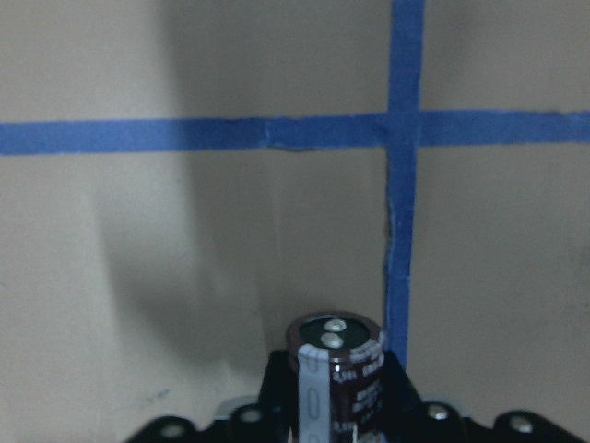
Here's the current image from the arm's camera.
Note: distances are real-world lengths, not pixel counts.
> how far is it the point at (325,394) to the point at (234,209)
0.065 m
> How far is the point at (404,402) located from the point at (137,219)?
0.101 m
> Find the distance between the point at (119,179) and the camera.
0.139 m
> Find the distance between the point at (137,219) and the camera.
0.143 m
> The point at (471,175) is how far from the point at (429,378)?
0.077 m
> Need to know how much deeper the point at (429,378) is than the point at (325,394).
0.032 m
